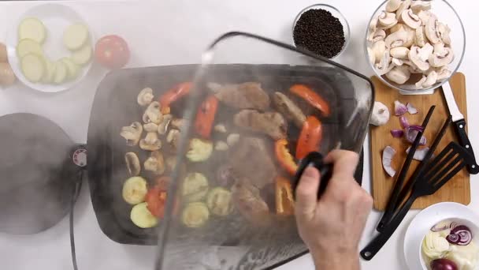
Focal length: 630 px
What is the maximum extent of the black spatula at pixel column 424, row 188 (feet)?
1.0 feet
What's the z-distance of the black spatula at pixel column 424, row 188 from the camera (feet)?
4.4 feet
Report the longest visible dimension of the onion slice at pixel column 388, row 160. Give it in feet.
0.2 feet
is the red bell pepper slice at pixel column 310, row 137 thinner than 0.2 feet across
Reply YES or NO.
YES
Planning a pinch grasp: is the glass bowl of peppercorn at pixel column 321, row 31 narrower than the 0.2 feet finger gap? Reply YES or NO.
NO
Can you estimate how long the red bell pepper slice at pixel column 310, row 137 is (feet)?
0.2 feet
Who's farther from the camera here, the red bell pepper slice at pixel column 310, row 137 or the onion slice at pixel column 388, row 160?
The onion slice
